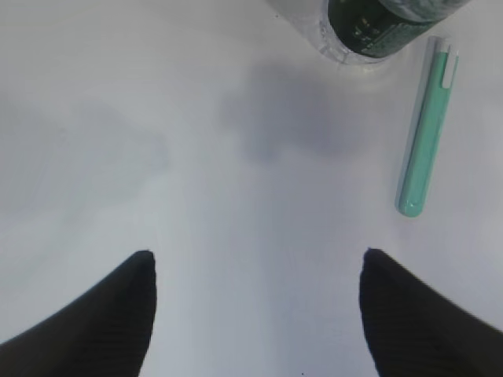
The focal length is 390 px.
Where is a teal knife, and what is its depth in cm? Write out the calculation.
Position in the image: (426, 133)
Edges: (408, 216), (449, 42)
Size in the image = √((449 − 408)² + (216 − 42)²) = 179 px
Actual size ≈ 12.4 cm
Depth = focal length × actual size ÷ size in the image = 390 × 12.4 ÷ 179 = 27.0 cm
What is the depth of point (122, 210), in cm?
25.5
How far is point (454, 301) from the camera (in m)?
0.282
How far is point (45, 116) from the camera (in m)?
0.249
